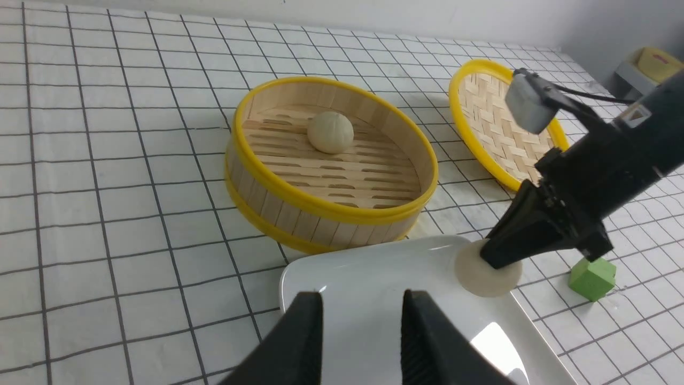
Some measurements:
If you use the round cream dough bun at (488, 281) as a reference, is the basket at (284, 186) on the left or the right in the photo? Left.
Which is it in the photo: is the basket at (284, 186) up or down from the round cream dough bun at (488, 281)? Up.
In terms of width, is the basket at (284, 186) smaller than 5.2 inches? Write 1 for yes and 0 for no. 0
